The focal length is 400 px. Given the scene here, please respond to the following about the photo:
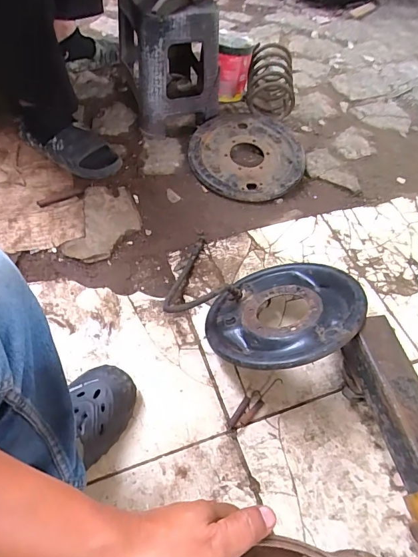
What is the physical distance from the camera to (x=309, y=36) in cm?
145.8

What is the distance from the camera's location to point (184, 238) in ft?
2.91

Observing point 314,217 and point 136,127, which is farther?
point 136,127

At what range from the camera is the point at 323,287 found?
732 mm

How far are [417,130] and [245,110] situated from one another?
0.53m

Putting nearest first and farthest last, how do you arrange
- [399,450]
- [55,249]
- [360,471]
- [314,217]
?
[399,450]
[360,471]
[55,249]
[314,217]

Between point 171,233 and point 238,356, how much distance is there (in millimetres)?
375

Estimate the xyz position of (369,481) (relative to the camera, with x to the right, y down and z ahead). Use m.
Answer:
(0.252, 0.318, 0.633)

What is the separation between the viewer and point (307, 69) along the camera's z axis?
1361 mm

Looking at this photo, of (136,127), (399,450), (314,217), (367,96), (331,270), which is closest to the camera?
(399,450)

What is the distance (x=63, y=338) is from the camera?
0.73 m

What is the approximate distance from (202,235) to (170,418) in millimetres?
407

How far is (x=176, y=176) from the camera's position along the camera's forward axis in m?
1.01

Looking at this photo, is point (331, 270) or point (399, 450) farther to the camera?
point (331, 270)

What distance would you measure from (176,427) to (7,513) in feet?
1.47

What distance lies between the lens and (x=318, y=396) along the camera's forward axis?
707 mm

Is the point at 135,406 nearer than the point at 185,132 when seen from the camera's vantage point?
Yes

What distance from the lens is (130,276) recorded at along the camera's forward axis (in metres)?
0.83

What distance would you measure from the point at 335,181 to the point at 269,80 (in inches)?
14.08

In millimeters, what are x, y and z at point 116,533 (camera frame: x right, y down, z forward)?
(-59, 161, 254)

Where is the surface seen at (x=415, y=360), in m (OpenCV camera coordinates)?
(0.390, 0.154, 0.756)

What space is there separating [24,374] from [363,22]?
1.83 m

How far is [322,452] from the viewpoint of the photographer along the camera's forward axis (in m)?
0.65
